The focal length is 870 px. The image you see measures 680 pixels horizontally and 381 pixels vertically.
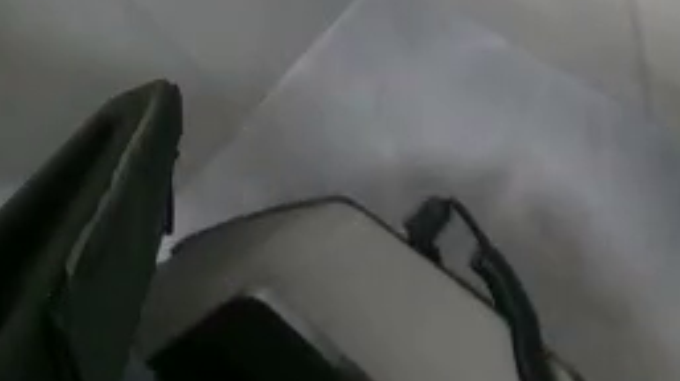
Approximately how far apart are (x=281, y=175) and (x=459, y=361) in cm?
44.5

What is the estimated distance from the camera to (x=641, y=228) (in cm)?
81.7

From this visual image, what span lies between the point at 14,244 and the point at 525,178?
0.822m

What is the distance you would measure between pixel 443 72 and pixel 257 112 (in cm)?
25.5

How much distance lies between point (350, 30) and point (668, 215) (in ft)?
1.486

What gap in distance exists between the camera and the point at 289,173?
3.491ft

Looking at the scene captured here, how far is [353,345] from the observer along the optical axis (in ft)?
2.331

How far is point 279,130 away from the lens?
3.566 feet

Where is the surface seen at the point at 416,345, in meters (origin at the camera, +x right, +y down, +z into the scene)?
(0.064, 0.124, 0.698)

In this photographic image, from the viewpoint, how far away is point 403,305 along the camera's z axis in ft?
2.338

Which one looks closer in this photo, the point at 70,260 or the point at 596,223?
the point at 70,260

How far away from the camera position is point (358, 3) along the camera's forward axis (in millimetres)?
1059

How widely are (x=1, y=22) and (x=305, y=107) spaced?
374 millimetres

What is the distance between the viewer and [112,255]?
11.6 centimetres

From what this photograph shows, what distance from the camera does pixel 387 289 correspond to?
71.9 centimetres

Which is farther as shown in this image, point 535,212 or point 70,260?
point 535,212

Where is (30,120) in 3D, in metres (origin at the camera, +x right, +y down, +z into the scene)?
(-0.307, -0.072, 0.910)

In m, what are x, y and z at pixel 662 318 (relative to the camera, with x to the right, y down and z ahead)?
(0.305, 0.122, 0.790)

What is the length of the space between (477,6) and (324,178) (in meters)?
0.292

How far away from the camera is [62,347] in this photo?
0.340ft
